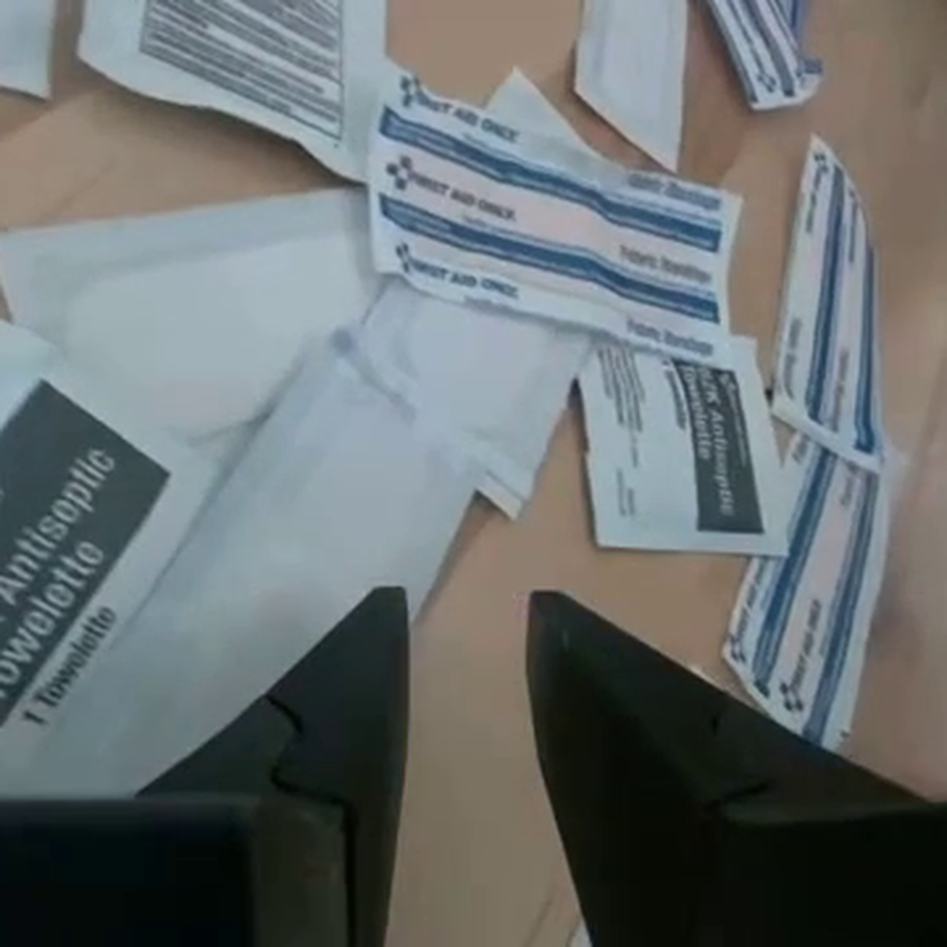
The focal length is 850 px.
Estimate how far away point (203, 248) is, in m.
0.129
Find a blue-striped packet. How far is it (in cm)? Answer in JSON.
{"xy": [827, 377], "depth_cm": 21.1}
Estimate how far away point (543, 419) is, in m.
0.155
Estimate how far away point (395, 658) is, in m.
0.085
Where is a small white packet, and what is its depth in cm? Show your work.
Pixel: (682, 448)
Endpoints: (679, 362), (690, 548)
Span in pixels = sqrt((690 - 679)^2 + (548 - 362)^2) = 186 px
Real span: about 4.0 cm
Depth = focal length * real span / span in pixels = 850 * 4.0 / 186 = 18.3 cm
